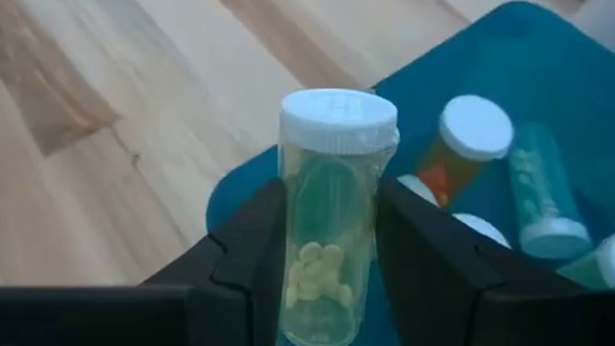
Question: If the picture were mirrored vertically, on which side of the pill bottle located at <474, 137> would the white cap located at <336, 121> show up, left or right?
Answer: Left

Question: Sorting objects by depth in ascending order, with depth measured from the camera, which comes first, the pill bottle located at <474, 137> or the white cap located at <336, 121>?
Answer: The white cap

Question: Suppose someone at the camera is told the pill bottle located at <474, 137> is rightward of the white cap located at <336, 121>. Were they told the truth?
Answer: Yes

